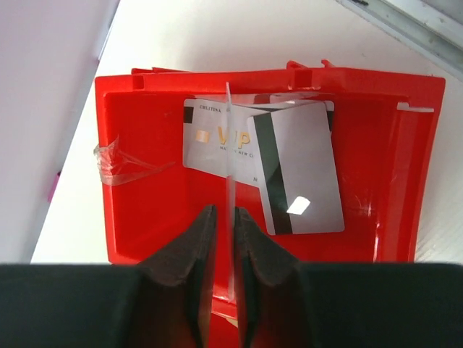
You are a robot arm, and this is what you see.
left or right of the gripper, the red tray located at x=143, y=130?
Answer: Left.
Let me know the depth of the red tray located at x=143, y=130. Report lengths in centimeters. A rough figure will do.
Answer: 20 centimetres.
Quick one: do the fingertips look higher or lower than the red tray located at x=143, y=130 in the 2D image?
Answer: Lower.
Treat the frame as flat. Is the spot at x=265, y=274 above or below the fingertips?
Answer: Below.
